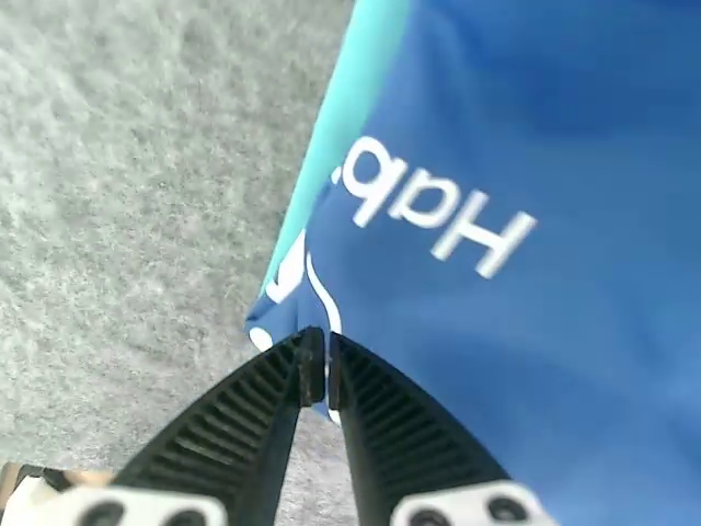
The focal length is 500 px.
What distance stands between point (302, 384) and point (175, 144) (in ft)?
0.296

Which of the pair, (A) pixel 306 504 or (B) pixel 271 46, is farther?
(A) pixel 306 504

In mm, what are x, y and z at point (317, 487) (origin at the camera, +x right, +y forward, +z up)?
(-15, 245, -112)

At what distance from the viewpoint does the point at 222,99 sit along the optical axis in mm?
151

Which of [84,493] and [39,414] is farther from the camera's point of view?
[39,414]

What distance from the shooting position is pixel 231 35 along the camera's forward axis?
0.141m

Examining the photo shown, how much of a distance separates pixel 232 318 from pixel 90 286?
5.6cm

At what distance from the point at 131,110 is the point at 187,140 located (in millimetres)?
19

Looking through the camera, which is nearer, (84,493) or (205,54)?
(84,493)

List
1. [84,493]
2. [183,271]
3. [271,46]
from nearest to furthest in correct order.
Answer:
[84,493], [271,46], [183,271]

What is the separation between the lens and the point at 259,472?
3.37 inches

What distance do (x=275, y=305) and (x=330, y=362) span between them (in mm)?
40

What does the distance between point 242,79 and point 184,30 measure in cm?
2.0

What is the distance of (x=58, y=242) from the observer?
0.603ft

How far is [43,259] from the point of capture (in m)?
0.188

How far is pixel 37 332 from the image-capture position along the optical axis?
20.8 cm

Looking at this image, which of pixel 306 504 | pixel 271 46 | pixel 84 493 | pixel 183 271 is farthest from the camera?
pixel 306 504

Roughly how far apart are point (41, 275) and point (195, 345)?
0.210 ft

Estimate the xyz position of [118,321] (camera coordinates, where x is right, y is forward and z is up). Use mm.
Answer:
(-92, 201, -25)

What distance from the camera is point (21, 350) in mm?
214

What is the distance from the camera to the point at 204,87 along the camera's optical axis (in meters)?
0.150

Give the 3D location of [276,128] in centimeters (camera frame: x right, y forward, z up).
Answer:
(-2.2, 15.5, 4.1)

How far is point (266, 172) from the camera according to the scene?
0.163 meters
